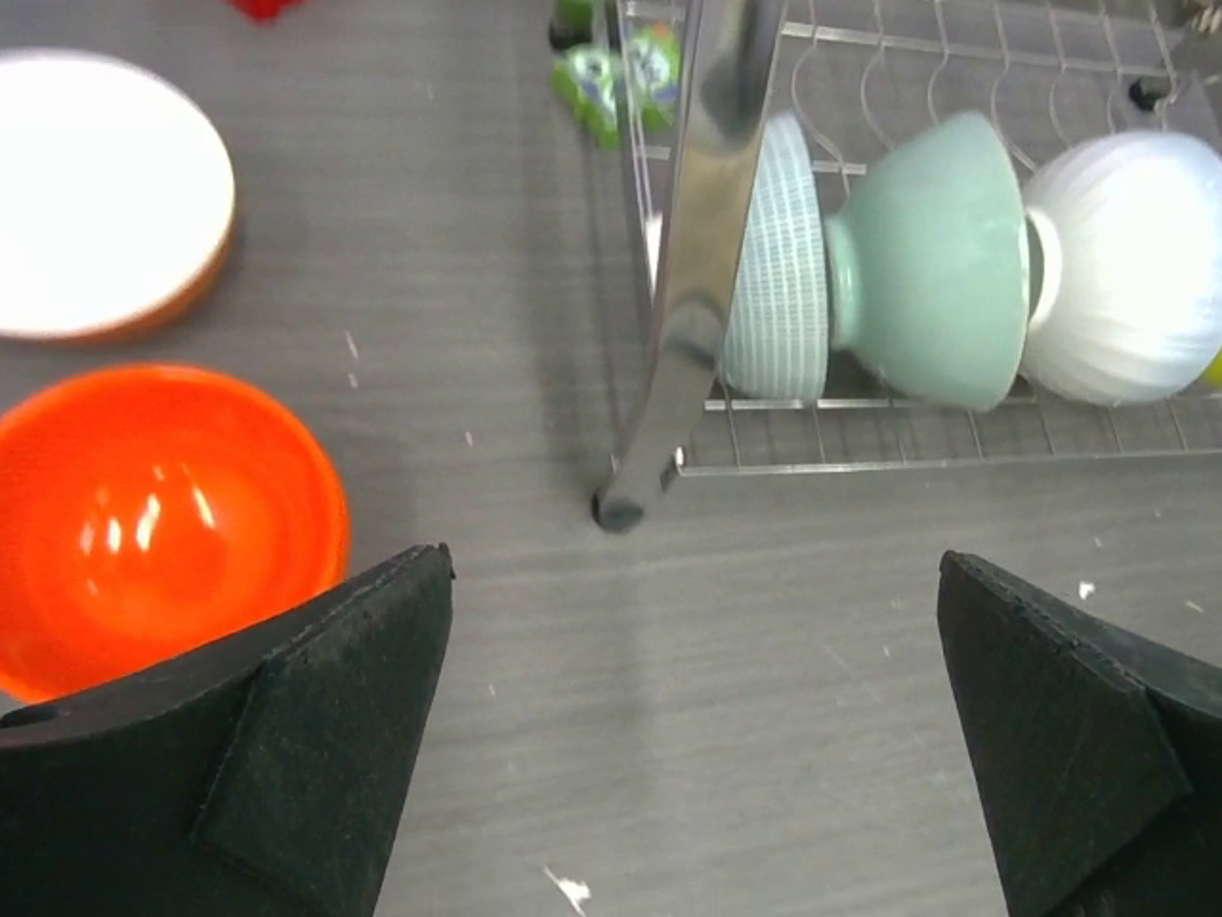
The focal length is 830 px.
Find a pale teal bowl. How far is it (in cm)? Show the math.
Location: (928, 228)
Edges: (920, 135), (935, 400)
Size in the image = sqrt((935 - 920)^2 + (400 - 135)^2) = 265 px
Physical size ≈ 10.1 cm
Distance = focal length * physical size / size in the image = 830 * 10.1 / 265 = 31.6 cm
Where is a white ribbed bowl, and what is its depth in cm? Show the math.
Location: (1137, 209)
Edges: (1135, 402), (1138, 133)
Size in the image = sqrt((1138 - 1135)^2 + (402 - 133)^2) = 269 px
Physical size ≈ 10.8 cm
Distance = focal length * physical size / size in the image = 830 * 10.8 / 269 = 33.3 cm
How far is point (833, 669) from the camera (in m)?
0.37
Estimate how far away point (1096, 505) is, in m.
0.43
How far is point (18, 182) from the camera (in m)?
0.30
